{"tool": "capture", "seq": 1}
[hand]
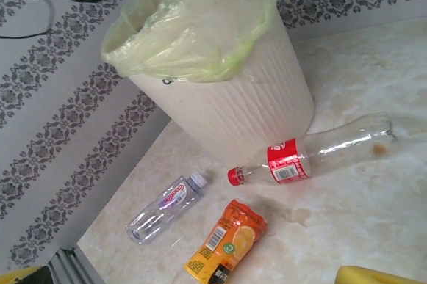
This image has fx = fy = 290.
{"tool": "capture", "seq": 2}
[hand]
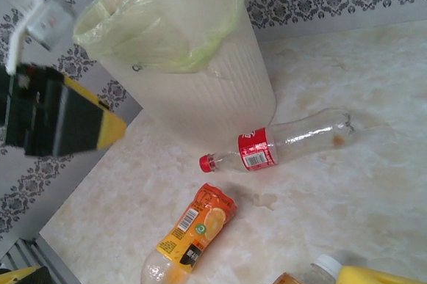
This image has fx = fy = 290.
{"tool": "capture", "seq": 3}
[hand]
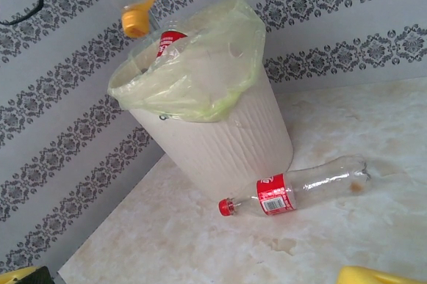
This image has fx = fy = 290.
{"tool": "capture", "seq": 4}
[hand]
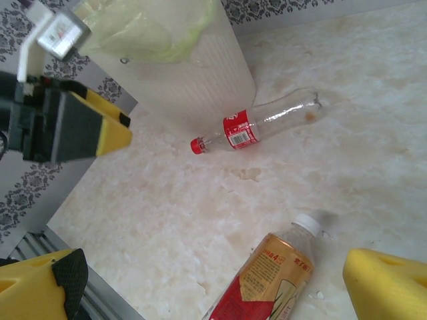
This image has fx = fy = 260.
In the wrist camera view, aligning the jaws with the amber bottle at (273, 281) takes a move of 6 centimetres to the right and 16 centimetres down.
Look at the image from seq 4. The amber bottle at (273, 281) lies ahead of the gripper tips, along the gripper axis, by 12 centimetres.
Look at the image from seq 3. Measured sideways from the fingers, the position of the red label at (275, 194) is 13 centimetres to the right.
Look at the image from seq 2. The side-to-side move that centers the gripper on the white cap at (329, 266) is 14 centimetres to the right.
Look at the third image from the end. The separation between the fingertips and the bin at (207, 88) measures 37 centimetres.
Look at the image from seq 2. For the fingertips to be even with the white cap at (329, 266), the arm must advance 16 centimetres.
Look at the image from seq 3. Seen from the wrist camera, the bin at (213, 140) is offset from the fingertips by 4 centimetres to the right.
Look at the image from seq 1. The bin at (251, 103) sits 37 centimetres from the gripper's fingertips.
